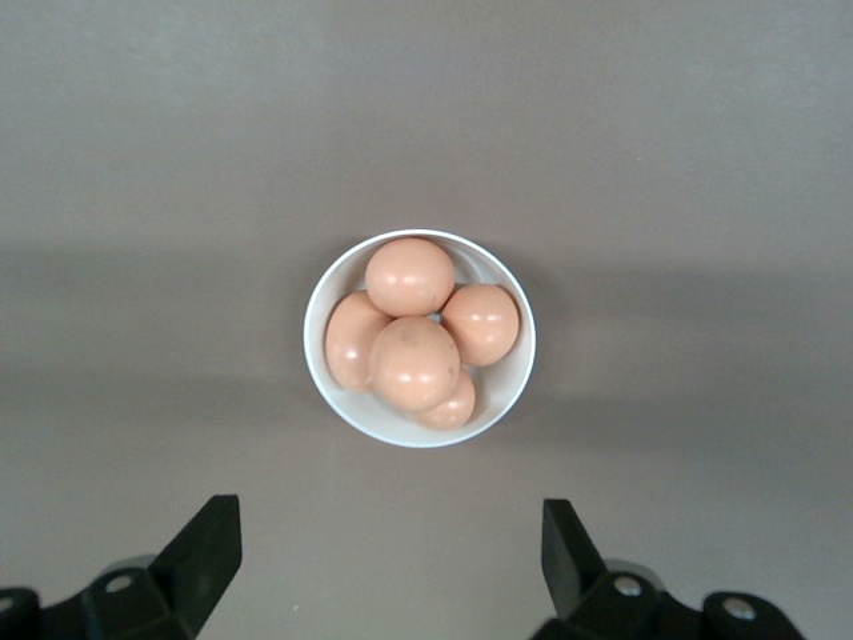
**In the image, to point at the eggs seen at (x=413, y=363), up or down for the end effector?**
up

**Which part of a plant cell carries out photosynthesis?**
The chloroplast

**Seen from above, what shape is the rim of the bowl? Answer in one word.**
Round

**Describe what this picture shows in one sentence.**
A white bowl holding several brown eggs sits on a plain grey surface, with two black gripper fingers at the bottom of the view.

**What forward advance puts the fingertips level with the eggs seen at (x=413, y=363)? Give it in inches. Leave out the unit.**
2.8

